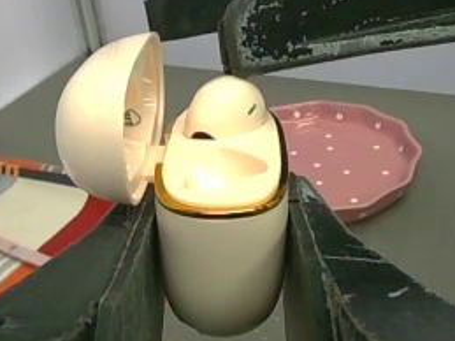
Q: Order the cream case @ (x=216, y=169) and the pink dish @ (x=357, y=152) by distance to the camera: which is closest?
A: cream case
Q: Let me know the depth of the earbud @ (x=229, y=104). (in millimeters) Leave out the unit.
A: 132
